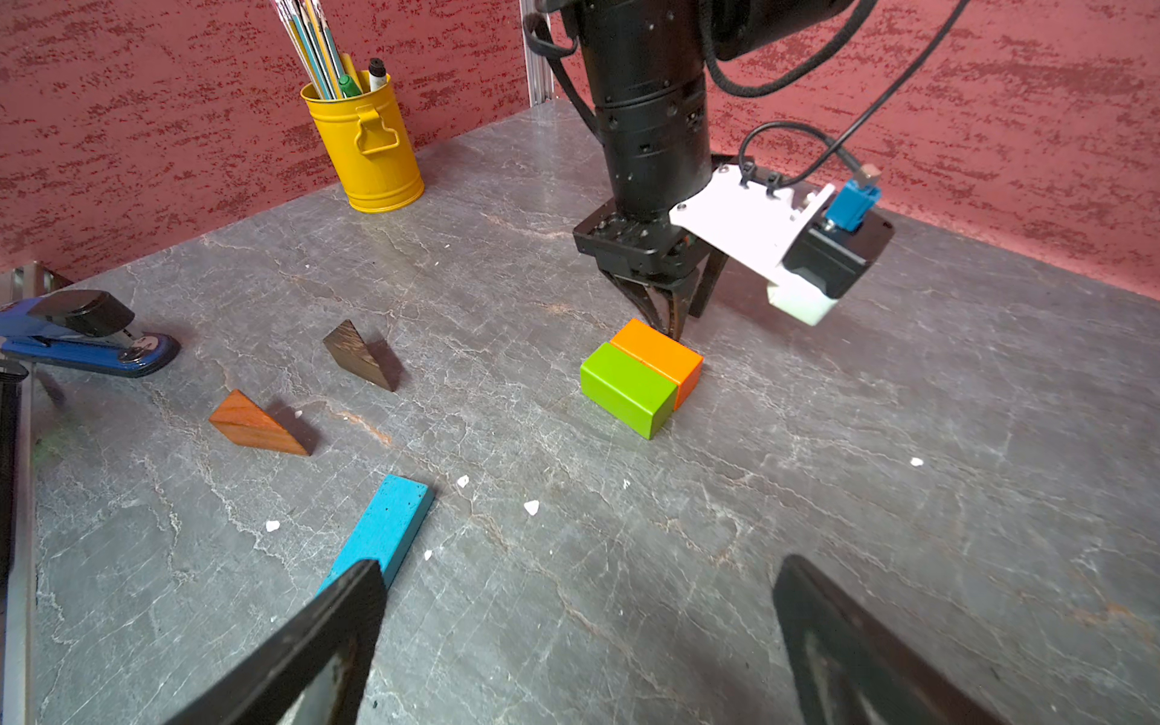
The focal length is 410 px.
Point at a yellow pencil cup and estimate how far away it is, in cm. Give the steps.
Pixel: (360, 124)
Endpoints: (329, 154), (404, 130)
Size in the image = √((404 − 329)² + (154 − 130)²) = 79 px
True size ≈ 8.6 cm
Depth = focal length × true size ÷ size in the image = 410 × 8.6 ÷ 79 = 44.6 cm
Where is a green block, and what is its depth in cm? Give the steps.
Pixel: (622, 383)
Endpoints: (610, 412), (644, 364)
Size in the image = √((644 − 610)² + (412 − 364)²) = 59 px
True size ≈ 3.8 cm
Depth = focal length × true size ÷ size in the image = 410 × 3.8 ÷ 59 = 26.4 cm
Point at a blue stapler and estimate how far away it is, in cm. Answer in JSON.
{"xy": [106, 348], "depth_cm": 33.7}
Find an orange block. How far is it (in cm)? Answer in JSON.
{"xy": [658, 351], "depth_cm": 28.4}
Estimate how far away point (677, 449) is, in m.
0.269
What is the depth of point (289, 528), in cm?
24.7
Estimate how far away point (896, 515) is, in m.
0.235
